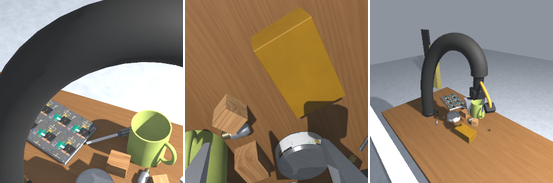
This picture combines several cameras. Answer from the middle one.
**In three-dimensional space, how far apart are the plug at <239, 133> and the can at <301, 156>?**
10 centimeters

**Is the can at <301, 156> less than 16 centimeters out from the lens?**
No

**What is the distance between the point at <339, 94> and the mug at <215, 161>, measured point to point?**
18 centimeters

